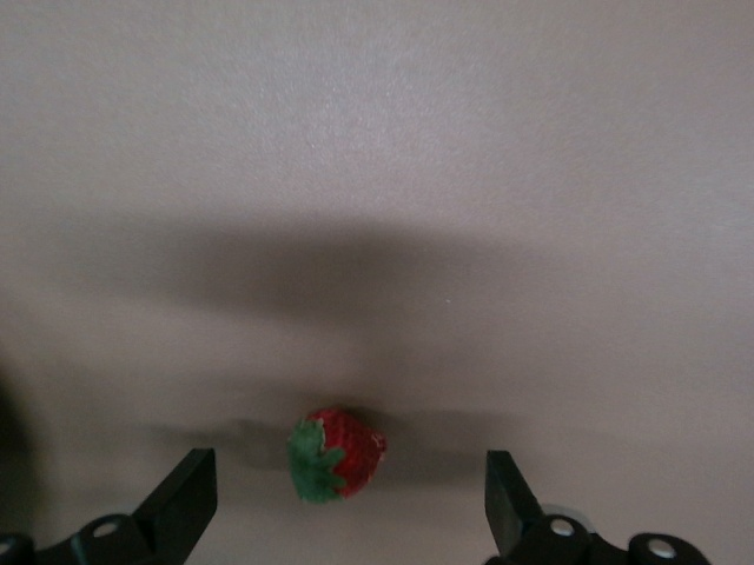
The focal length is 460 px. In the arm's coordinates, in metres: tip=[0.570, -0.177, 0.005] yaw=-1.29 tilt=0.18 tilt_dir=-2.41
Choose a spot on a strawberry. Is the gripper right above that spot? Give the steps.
Strawberry: at (336, 452)
Going straight down, the gripper lands at: (352, 460)
Error right in the image ≈ -0.005 m
Error up in the image ≈ 0.010 m
Image right, in the arm's axes = (cos(yaw), sin(yaw)) = (cos(-1.29), sin(-1.29)) = (0.277, -0.961)
Image up, in the arm's axes = (-sin(yaw), cos(yaw)) = (0.961, 0.277)
Move = error right × image right + error up × image up = -0.005 × (0.277, -0.961) + 0.010 × (0.961, 0.277) = (0.008, 0.008) m
New position = tip + move = (0.570, -0.177) + (0.008, 0.008) = (0.578, -0.169) m
Distance to move = √(0.008² + 0.008²) = 0.011 m
Lined up (within 0.02 m)? 0.011 < 0.02, so yes
